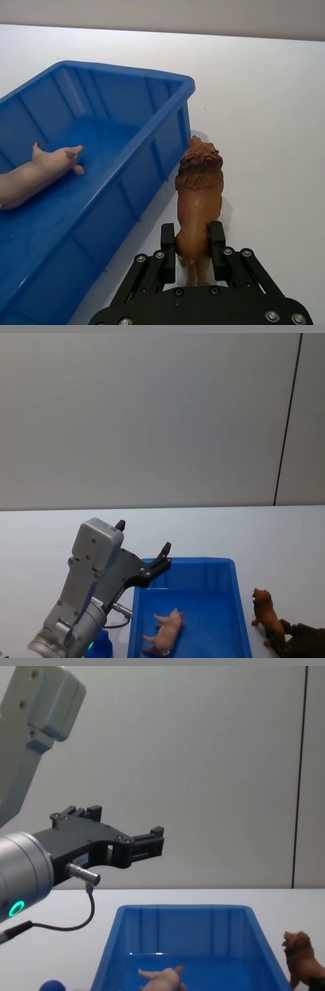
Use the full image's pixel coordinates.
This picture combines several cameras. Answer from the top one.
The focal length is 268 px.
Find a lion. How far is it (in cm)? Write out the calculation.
Pixel: (198, 197)
Endpoints: (177, 210), (221, 210)
Size in pixels = 221 − 177 = 44 px
Actual size ≈ 2.8 cm
Distance from the camera = focal length × actual size / size in pixels = 268 × 2.8 / 44 = 17.1 cm
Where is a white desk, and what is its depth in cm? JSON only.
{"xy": [308, 102], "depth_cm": 31.9}
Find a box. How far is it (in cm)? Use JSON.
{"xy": [151, 155], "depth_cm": 21.9}
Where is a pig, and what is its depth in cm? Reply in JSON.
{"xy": [30, 183], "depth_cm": 24.9}
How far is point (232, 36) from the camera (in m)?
0.466
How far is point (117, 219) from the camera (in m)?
0.199
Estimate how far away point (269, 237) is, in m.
0.208
